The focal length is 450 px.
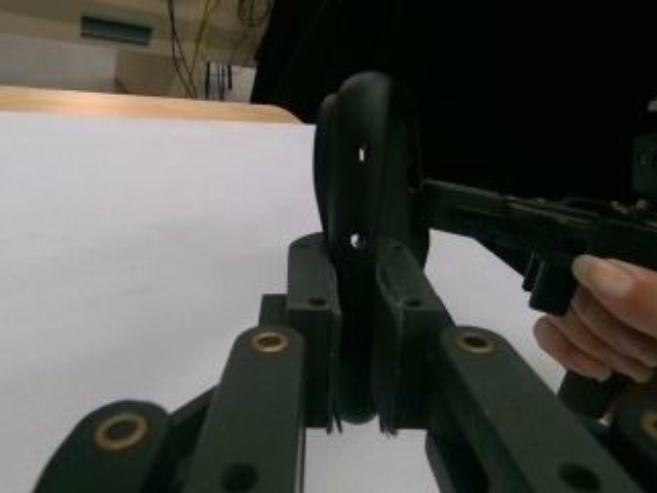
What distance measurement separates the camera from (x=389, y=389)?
0.274 ft

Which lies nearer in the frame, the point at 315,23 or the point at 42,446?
the point at 42,446

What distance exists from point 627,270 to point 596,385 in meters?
0.080

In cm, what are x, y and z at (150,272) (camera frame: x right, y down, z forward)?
(-11.1, 1.6, 27.2)

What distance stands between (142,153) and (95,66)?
1.893m

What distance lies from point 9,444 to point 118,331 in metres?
0.071

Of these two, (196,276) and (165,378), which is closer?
(165,378)

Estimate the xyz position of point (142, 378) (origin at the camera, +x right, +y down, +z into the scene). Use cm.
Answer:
(-9.2, 6.6, 21.4)

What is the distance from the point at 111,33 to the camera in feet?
4.254

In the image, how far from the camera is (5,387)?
0.605ft

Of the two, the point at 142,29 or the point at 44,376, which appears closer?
the point at 44,376

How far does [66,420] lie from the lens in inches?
7.28

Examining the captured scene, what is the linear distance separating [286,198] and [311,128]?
0.194 meters

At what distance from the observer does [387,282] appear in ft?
0.294

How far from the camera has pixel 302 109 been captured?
1.477 metres

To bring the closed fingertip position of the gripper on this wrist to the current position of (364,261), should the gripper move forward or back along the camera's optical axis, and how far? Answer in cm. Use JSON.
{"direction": "back", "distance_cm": 1.8}

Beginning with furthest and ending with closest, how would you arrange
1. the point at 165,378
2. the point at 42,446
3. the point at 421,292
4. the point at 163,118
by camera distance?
the point at 163,118, the point at 165,378, the point at 42,446, the point at 421,292

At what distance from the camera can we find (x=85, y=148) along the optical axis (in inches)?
13.60

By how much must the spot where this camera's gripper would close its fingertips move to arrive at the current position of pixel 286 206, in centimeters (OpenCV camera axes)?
(-4.1, -4.3, 28.4)

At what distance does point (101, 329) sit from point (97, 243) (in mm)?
70

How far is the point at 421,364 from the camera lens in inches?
3.13

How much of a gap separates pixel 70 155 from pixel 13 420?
0.222 m

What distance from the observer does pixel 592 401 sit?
0.778ft

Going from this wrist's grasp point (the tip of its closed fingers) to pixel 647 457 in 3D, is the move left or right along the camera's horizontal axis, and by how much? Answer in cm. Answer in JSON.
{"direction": "right", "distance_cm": 3.4}

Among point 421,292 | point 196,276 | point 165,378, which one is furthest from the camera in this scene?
point 196,276

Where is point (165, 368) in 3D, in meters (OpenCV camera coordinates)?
(-0.084, 0.063, 0.224)

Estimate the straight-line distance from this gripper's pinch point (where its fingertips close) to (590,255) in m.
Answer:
0.136
